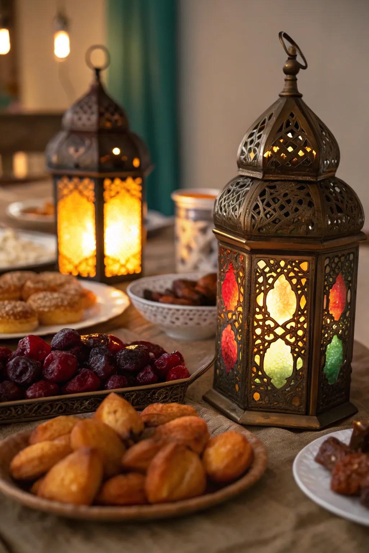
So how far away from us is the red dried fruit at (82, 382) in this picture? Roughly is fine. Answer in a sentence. From the lens, the red dried fruit at (82, 382) is about 79cm away.
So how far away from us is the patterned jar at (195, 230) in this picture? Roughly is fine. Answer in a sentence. From the lens, the patterned jar at (195, 230) is about 115cm away.
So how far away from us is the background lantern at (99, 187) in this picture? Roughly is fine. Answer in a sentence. From the lens, the background lantern at (99, 187) is about 112cm away.
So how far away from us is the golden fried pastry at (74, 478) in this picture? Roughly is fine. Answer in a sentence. From the lens, the golden fried pastry at (74, 478) is about 67cm away.
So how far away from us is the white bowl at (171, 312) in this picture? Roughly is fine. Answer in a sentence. From the lens, the white bowl at (171, 312) is about 96cm away.
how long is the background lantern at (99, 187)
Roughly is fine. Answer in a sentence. The object referred to as the background lantern at (99, 187) is roughly 28cm long.
